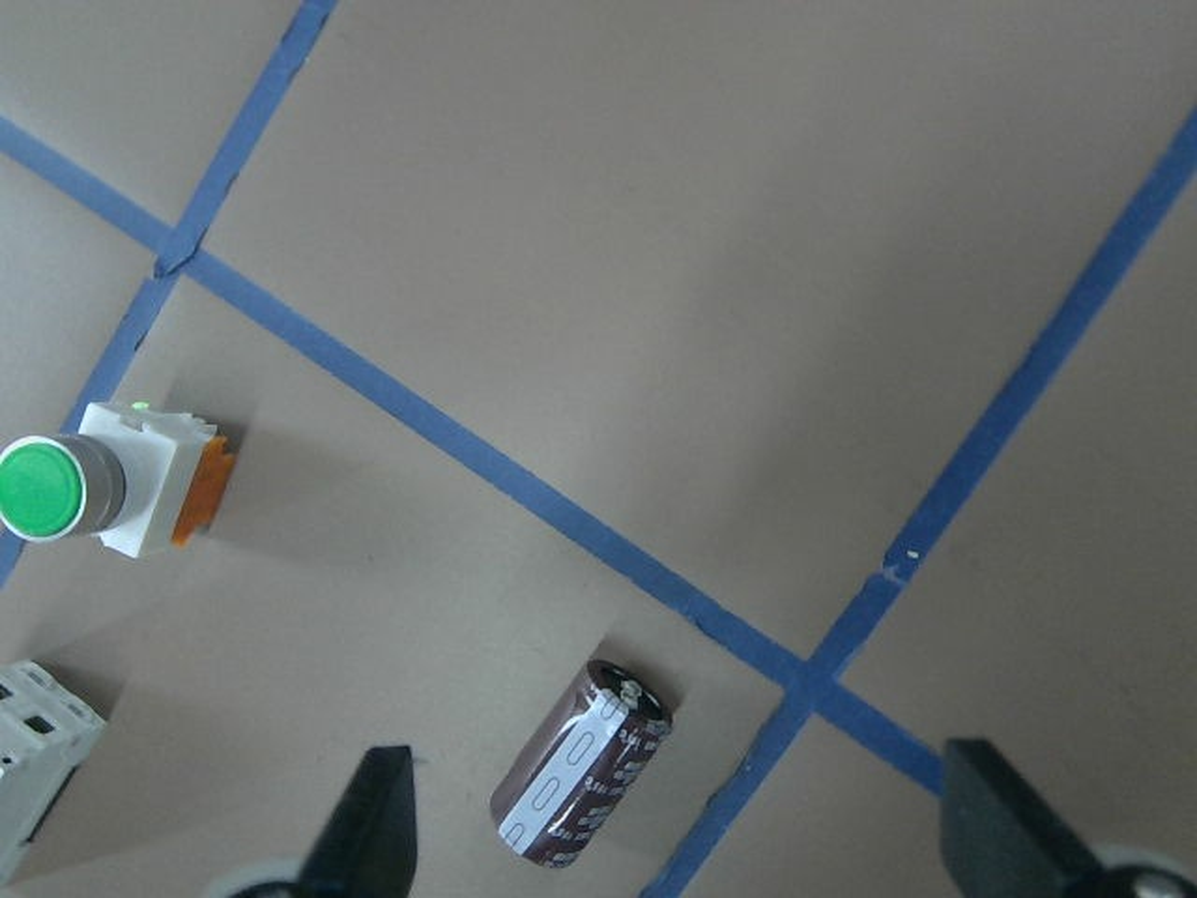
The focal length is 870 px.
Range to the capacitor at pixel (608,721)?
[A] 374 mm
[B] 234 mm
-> B
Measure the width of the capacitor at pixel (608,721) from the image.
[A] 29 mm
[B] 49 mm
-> A
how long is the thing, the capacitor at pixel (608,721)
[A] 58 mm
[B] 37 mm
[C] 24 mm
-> A
